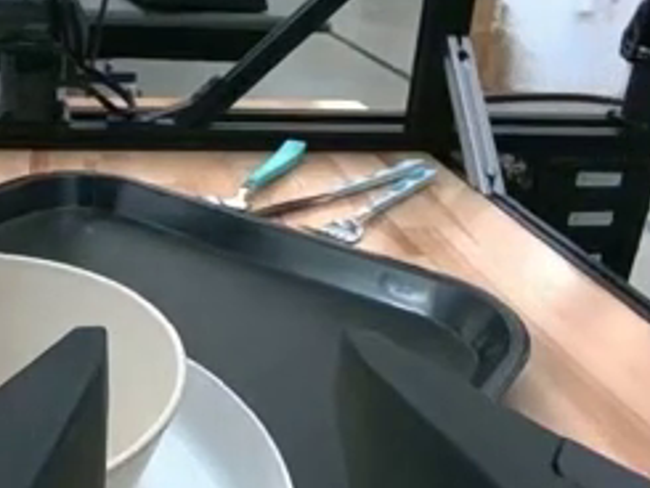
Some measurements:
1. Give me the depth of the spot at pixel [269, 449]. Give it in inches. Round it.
13 inches
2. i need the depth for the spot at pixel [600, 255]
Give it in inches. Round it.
37 inches
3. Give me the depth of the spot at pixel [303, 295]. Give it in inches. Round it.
20 inches
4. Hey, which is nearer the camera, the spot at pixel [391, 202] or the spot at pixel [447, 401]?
the spot at pixel [447, 401]
